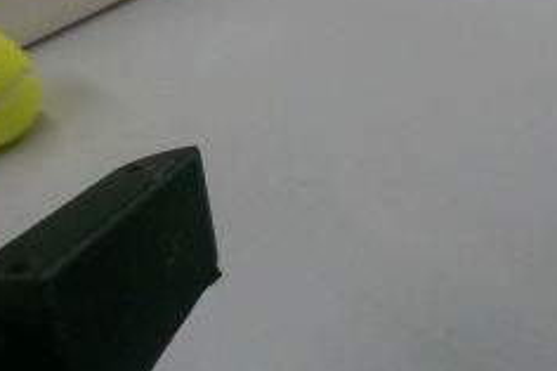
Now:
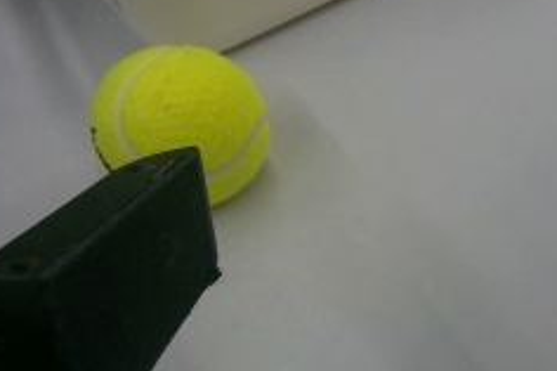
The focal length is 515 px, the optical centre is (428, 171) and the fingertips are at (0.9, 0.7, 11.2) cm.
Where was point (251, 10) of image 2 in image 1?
[22, 14]
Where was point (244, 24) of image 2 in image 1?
[17, 27]
